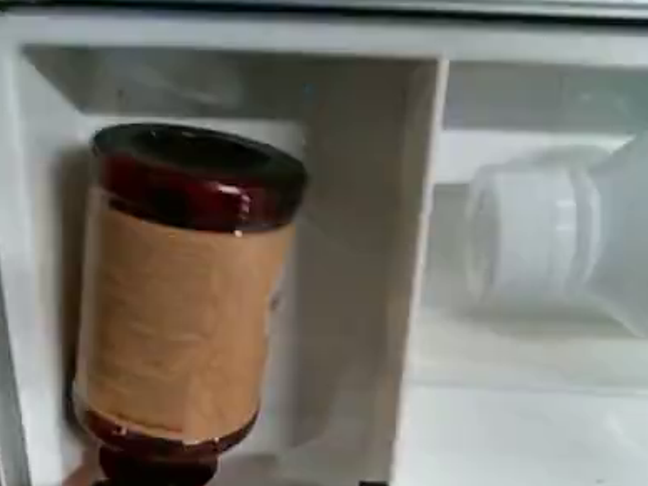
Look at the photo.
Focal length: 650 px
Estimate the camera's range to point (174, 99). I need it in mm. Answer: That's 153 mm.
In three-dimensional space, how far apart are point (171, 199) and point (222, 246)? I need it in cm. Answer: ~1.3 cm
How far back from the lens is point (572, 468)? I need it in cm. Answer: Somewhere near 18.5 cm.
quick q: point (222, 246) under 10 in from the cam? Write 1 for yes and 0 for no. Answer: 1
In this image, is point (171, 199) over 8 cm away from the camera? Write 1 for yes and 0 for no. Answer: 1
